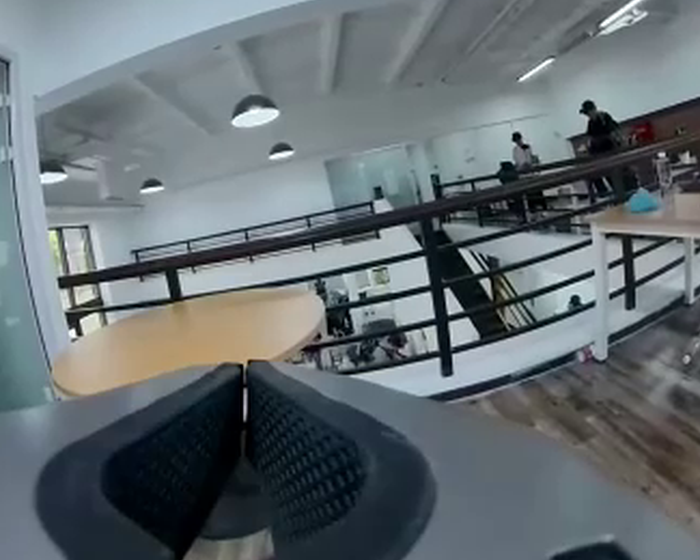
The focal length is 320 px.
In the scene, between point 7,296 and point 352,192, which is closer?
point 7,296

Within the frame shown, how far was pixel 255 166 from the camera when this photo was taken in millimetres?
6096

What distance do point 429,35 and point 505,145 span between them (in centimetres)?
319.9

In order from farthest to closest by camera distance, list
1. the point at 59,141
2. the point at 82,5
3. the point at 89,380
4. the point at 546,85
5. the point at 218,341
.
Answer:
the point at 546,85 → the point at 59,141 → the point at 82,5 → the point at 218,341 → the point at 89,380

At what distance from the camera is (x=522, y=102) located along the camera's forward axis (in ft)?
22.555

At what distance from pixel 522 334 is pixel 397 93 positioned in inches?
241.52

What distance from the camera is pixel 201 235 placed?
620.3cm

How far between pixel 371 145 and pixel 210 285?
14.143ft

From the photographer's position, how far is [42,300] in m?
1.283

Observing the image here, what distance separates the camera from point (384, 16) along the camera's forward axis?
13.526ft

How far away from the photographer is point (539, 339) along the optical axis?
1950 millimetres

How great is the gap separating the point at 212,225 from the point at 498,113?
6.837 m

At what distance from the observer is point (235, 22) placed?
129.9 cm

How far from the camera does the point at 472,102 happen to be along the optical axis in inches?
265.10

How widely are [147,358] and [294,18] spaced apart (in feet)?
5.991

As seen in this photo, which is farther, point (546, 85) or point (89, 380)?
point (546, 85)

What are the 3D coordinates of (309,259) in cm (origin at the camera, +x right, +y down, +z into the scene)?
(-72.6, -35.9, 595.9)

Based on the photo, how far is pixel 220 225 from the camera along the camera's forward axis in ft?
20.449

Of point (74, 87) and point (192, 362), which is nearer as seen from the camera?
point (192, 362)

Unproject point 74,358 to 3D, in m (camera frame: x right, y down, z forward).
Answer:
(-0.894, 0.324, 0.866)

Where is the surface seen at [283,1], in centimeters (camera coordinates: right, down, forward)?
(-26.3, -144.5, 129.7)

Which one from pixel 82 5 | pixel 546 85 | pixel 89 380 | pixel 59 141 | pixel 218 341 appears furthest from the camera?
pixel 546 85

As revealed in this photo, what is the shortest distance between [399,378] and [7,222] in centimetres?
235.8
